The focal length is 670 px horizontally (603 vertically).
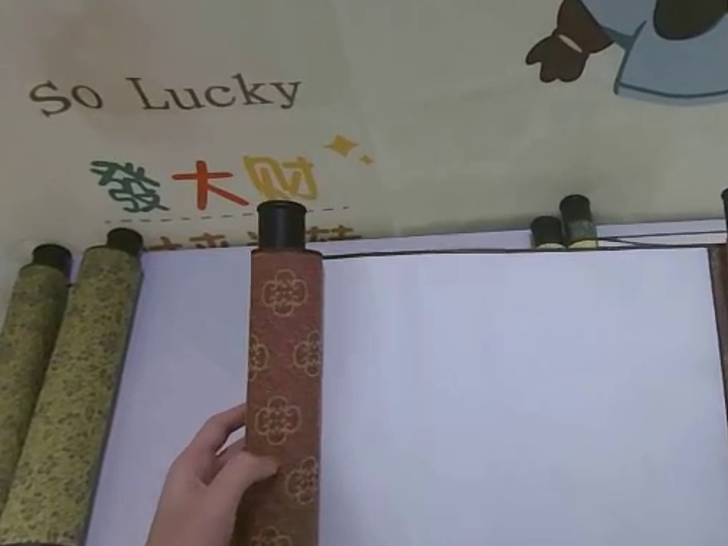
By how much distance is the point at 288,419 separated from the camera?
16.84 inches

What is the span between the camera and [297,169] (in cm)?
63.9

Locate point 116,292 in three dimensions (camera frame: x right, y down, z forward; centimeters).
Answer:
(-21.6, 2.1, 66.1)

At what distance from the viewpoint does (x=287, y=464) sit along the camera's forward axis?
0.42 metres

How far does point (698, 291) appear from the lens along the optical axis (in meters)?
0.42

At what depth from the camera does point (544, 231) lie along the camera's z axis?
0.64m

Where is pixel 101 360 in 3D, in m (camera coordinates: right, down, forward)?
(-0.213, 0.082, 0.613)

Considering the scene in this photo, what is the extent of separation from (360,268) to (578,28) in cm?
27.0

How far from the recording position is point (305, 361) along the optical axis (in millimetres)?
435

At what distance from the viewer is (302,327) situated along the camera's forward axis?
0.44 meters

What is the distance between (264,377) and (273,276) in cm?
7.1

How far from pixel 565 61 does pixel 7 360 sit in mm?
535

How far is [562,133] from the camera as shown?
1.923 feet

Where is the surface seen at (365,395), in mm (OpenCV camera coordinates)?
(1, 91, 449)

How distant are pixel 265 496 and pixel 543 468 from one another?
17.3cm

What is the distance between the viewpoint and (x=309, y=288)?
443 mm
